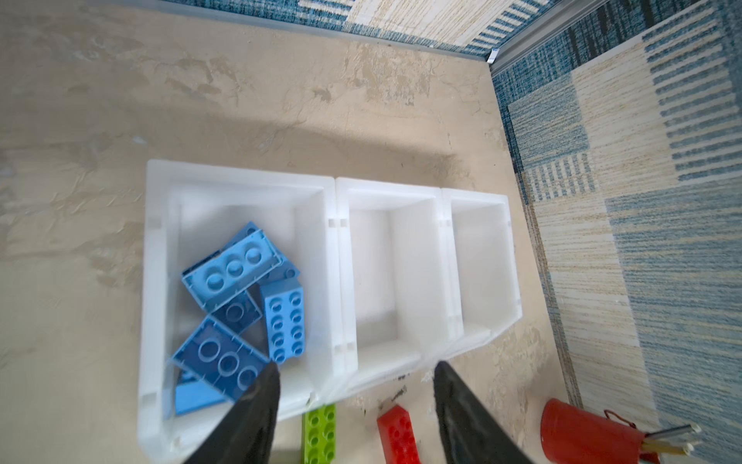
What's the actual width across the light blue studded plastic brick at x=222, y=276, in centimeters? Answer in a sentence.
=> The real width of the light blue studded plastic brick at x=222, y=276 is roughly 3.3 cm.
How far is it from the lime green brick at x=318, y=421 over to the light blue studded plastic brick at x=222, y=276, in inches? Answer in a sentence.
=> Taking depth into account, the lime green brick at x=318, y=421 and the light blue studded plastic brick at x=222, y=276 are 6.2 in apart.
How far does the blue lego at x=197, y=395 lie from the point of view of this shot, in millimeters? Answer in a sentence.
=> The blue lego at x=197, y=395 sits 184 mm from the camera.
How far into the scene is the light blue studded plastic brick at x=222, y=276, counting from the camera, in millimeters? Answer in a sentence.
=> The light blue studded plastic brick at x=222, y=276 sits 197 mm from the camera.
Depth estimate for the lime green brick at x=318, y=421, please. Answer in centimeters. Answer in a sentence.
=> In this image, the depth of the lime green brick at x=318, y=421 is roughly 24.4 cm.
